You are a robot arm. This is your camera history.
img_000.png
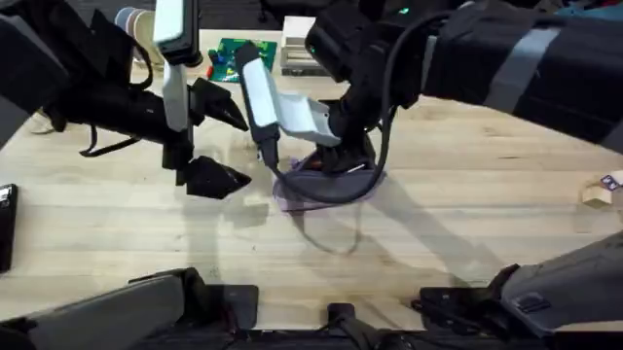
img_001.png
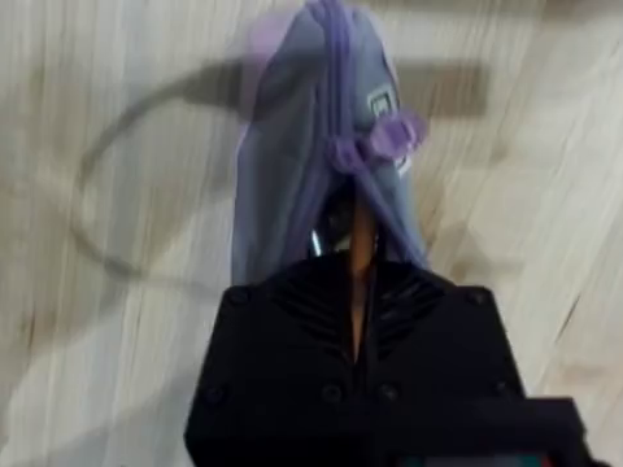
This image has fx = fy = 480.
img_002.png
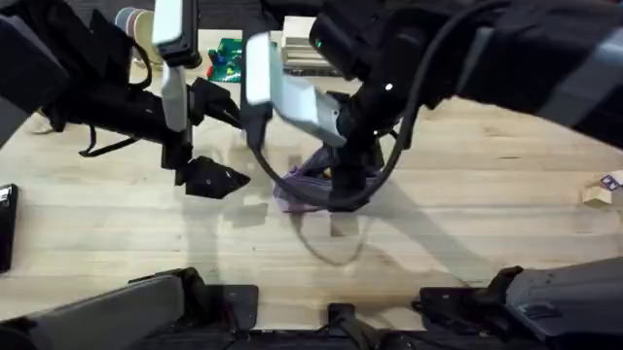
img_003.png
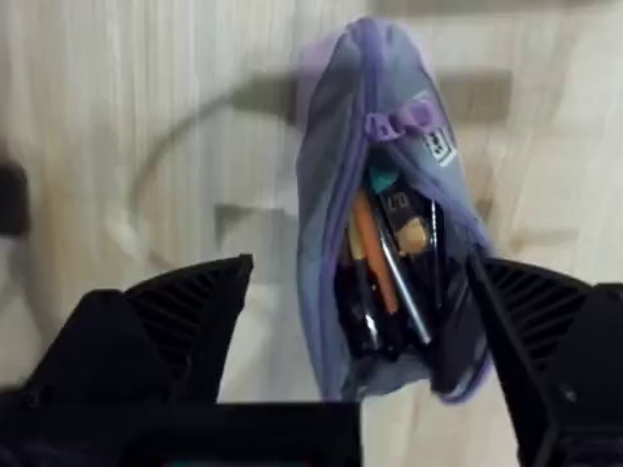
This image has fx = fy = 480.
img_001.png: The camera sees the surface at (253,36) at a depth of 10.0 inches.
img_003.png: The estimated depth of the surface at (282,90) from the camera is 11.5 inches.
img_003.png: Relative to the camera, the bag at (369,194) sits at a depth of 9.8 inches.
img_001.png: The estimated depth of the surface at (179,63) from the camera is 10.2 inches.
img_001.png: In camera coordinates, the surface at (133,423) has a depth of 13.4 inches.
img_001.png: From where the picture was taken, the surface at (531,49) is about 9.9 inches away.
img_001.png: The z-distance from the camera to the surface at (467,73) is 10.1 inches.
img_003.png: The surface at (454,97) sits 11.2 inches from the camera.
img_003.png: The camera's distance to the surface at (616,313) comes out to 5.0 inches.
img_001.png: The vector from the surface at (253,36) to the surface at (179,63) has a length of 1.7 inches.
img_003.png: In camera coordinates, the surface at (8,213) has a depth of 13.2 inches.
